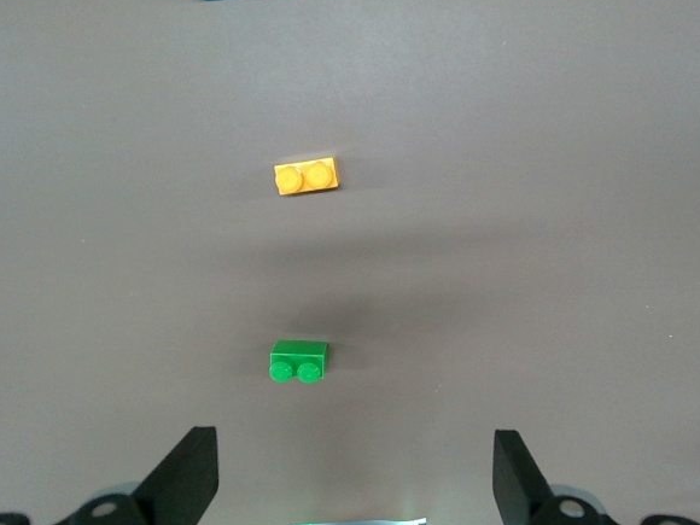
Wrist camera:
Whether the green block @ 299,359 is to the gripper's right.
no
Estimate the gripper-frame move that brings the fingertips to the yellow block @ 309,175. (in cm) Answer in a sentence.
Relative to the jaws and in their own frame, the yellow block @ 309,175 is 7.1 cm to the left, 12.3 cm up and 33.0 cm forward.
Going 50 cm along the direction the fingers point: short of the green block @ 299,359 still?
no
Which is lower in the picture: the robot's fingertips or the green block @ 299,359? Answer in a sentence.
In the picture, the robot's fingertips appear lower than the green block @ 299,359.
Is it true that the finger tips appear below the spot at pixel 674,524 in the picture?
No.
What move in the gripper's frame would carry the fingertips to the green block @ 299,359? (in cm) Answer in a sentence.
The hand-frame displacement from the fingertips to the green block @ 299,359 is 9.1 cm to the left, 8.1 cm down and 36.7 cm forward.
